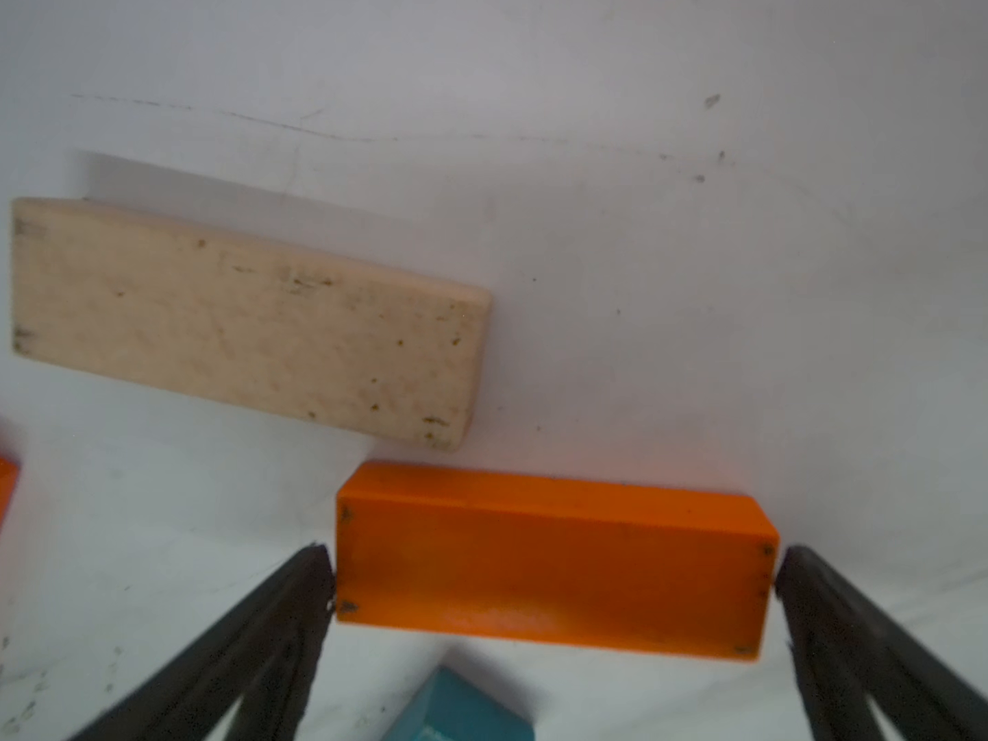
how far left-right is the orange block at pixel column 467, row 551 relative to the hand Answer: Left: 0.7 inches.
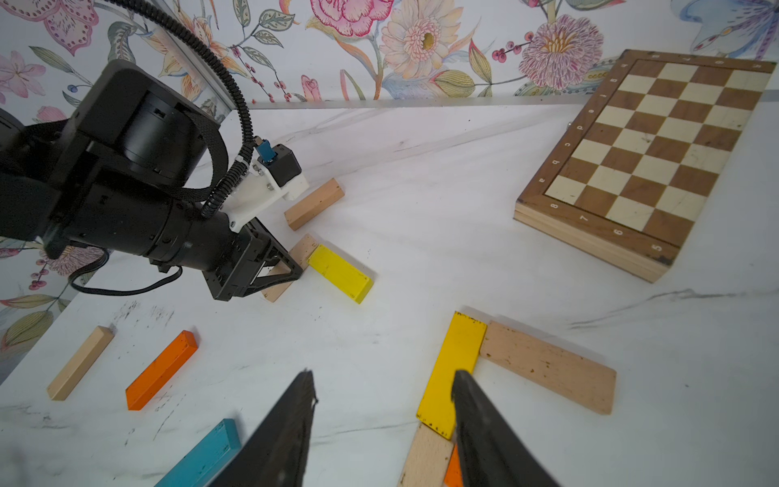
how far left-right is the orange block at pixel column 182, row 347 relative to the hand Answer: Left: 9.6 inches.
